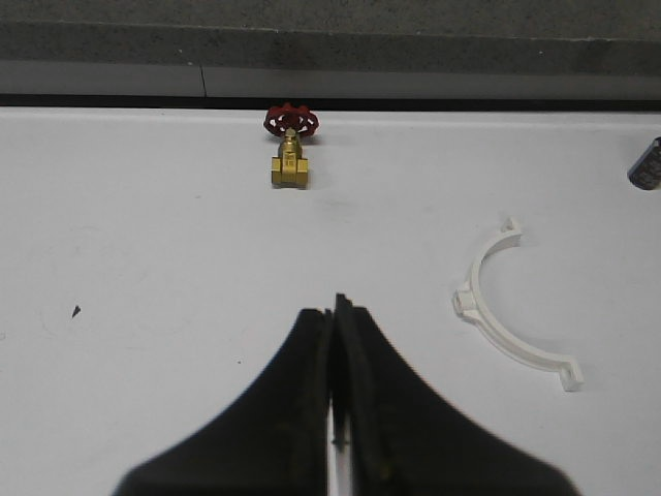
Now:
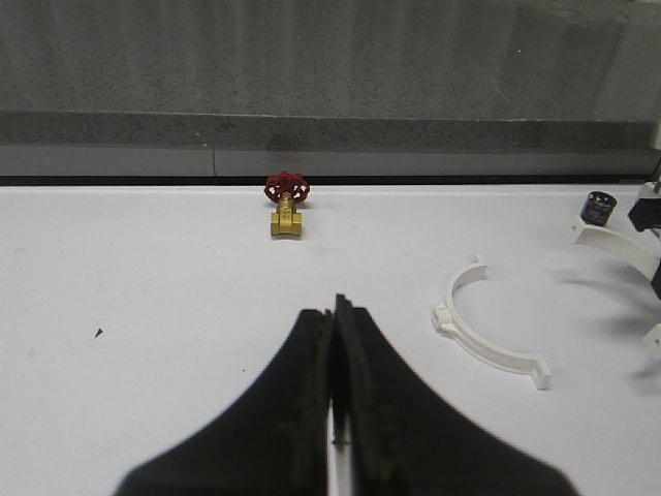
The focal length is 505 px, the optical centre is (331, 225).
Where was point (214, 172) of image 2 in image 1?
[204, 91]
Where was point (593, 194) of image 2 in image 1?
[659, 141]
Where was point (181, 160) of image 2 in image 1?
[163, 79]
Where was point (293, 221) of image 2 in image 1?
[298, 169]
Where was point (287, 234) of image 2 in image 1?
[291, 183]
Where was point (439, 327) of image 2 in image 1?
[460, 312]
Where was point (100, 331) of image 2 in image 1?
[78, 309]
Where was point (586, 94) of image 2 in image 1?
out of view
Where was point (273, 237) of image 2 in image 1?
[274, 185]
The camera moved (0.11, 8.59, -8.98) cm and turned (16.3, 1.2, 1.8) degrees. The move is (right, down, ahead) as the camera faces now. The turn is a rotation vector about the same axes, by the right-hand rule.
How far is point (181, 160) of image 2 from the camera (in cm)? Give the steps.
In image 1: (163, 79)
Lens distortion: small
With the camera's turn undone = (163, 79) rotated by (-16.3, -1.2, -1.8) degrees = (156, 231)
Shift in y = 231 - 160 = 71 px
Pixels from centre = 231 - 225 = 6 px
Depth = (focal length × move down - pixels from centre × move ahead) / shift = (505 × 8.59 - 6 × (-8.98)) / 71 = (4337.95 - (-53.88)) / 71 = 4391.83 / 71 = 61.9 cm
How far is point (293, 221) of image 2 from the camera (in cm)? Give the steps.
In image 1: (298, 169)
Lens distortion: small
With the camera's turn undone = (298, 169) rotated by (-16.3, -1.2, -1.8) degrees = (287, 315)
Shift in y = 315 - 221 = 94 px
Pixels from centre = 315 - 225 = 90 px
Depth = (focal length × move down - pixels from centre × move ahead) / shift = (505 × 8.59 - 90 × (-8.98)) / 94 = (4337.95 - (-808.2)) / 94 = 5146.15 / 94 = 54.7 cm
